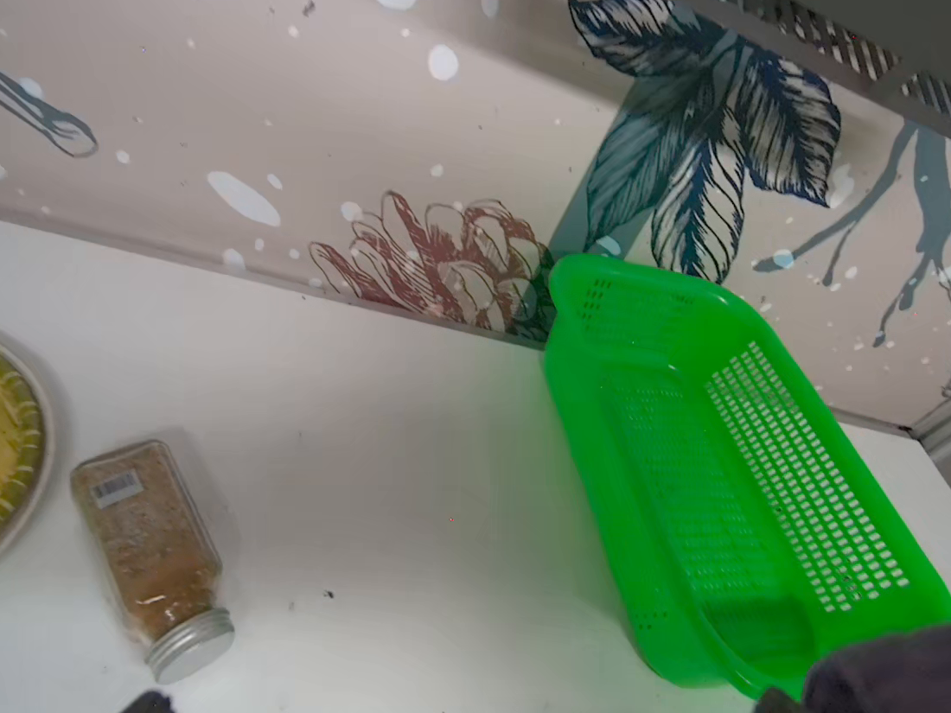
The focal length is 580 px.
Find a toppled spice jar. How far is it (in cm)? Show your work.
Location: (129, 487)
Edges: (112, 452), (204, 665)
Size in the image = sqrt((204 - 112)^2 + (665 - 452)^2) = 232 px
Physical size ≈ 11.7 cm
Depth = focal length * physical size / size in the image = 580 * 11.7 / 232 = 29.2 cm
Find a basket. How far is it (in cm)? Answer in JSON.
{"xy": [769, 562], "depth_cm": 53.0}
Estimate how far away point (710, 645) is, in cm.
34.3
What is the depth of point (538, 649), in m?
0.40
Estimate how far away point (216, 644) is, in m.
0.30
